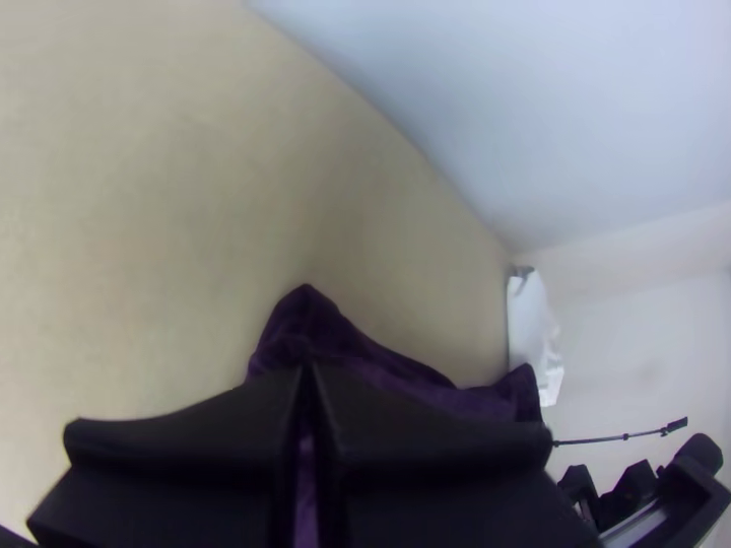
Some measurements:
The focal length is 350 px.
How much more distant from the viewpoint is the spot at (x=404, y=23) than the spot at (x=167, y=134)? The spot at (x=404, y=23) is farther by 0.260 meters.
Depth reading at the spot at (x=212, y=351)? It's about 0.147 meters away.
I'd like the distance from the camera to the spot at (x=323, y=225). Looks like 0.231 meters.
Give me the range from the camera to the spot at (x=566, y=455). That's 1.309 meters.
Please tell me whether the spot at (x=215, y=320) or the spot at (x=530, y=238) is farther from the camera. That's the spot at (x=530, y=238).
